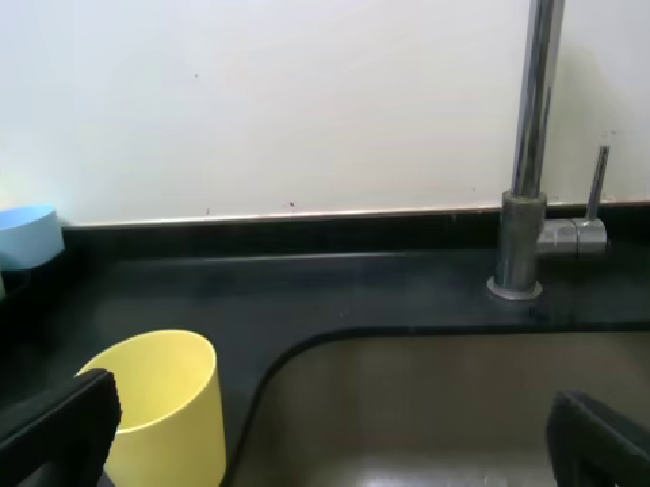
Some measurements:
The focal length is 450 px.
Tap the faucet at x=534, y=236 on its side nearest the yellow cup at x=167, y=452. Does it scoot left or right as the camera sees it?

right

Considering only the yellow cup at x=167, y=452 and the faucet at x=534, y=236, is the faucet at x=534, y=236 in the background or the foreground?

the background

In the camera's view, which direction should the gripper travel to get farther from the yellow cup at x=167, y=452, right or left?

right

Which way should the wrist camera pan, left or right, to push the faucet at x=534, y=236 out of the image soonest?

left

